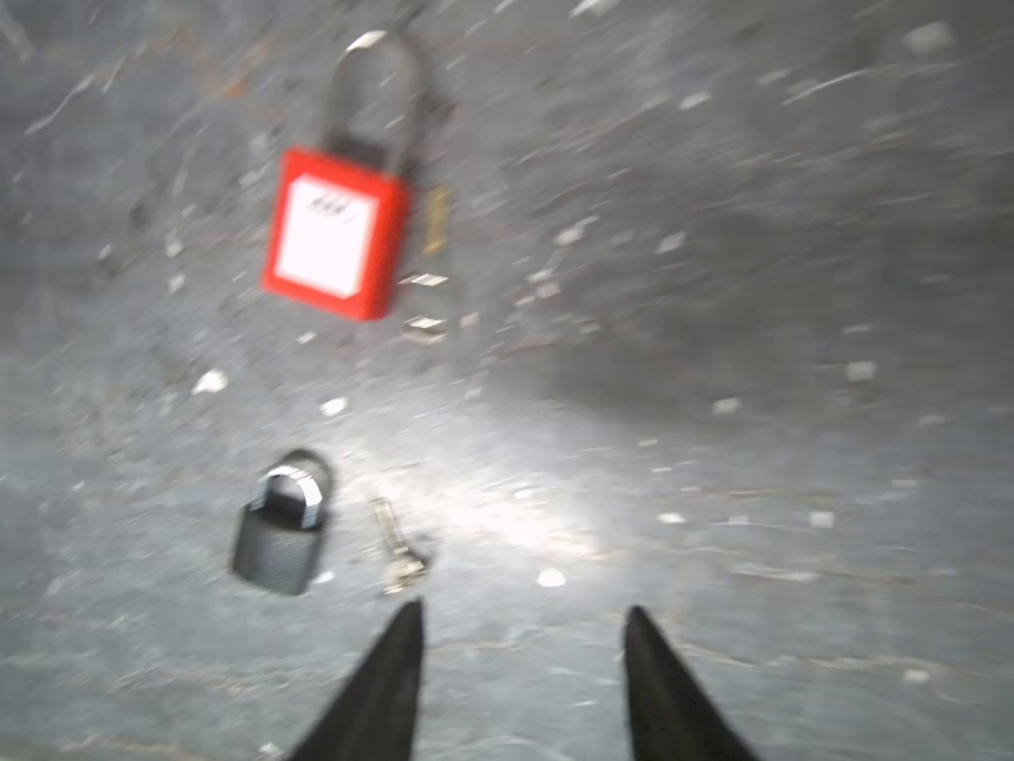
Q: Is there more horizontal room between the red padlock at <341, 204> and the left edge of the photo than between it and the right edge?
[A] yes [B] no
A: [B] no
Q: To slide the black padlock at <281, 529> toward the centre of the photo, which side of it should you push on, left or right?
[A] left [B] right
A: [A] left
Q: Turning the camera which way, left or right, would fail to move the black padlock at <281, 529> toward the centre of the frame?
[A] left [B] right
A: [B] right
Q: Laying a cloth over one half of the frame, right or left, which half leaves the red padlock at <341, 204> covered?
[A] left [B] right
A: [A] left
